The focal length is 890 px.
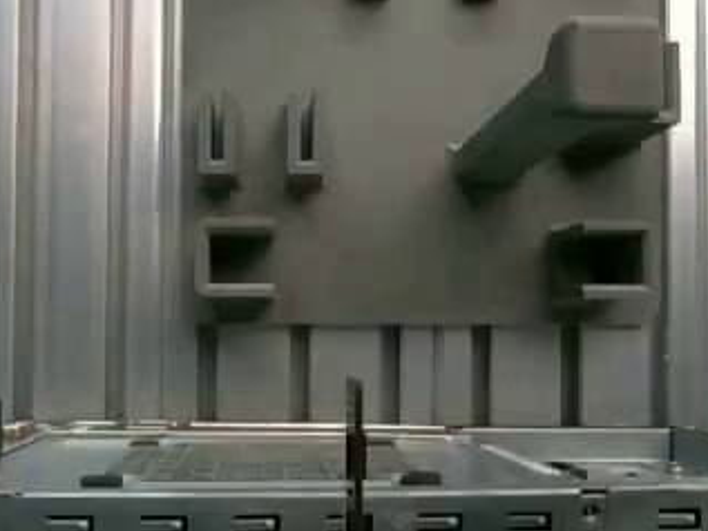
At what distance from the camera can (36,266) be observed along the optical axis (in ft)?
1.210

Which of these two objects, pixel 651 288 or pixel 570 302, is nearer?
pixel 651 288

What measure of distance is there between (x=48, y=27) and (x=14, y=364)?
145 millimetres

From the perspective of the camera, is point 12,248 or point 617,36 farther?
point 12,248

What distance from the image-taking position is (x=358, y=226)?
38.0 cm

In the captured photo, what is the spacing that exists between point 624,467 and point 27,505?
25.0 centimetres

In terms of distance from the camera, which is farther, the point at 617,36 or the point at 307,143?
the point at 307,143

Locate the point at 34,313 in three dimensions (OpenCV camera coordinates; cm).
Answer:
(-13.6, 2.0, 36.7)

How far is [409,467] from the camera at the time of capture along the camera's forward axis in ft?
0.847

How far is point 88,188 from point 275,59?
97 millimetres

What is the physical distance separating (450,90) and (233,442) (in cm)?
17.6

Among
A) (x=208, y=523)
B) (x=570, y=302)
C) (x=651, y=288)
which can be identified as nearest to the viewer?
(x=208, y=523)

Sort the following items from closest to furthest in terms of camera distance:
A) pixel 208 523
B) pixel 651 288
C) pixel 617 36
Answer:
pixel 208 523 < pixel 617 36 < pixel 651 288

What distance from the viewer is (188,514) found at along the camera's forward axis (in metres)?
0.204

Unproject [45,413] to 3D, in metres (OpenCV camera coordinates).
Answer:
(-0.131, 0.063, 0.364)

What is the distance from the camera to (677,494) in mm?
218

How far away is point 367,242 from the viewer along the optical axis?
0.380 meters

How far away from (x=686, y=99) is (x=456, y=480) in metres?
0.247

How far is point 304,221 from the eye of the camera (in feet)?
1.240

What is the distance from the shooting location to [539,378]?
38.9 cm

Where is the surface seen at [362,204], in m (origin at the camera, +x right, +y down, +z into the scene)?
(0.003, -0.026, 0.381)

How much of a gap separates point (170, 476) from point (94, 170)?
0.181 meters

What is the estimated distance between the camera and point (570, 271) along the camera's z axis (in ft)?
1.240
